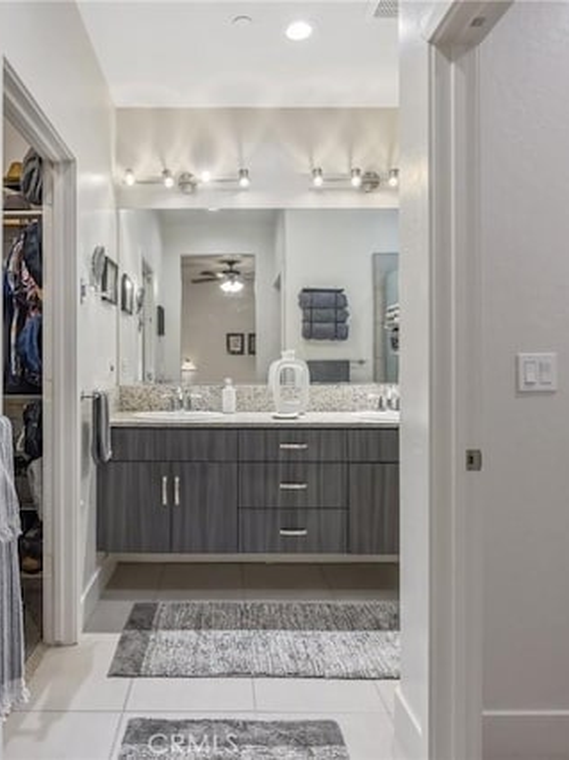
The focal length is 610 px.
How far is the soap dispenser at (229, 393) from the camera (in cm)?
349.8
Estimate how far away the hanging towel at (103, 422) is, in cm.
275.0
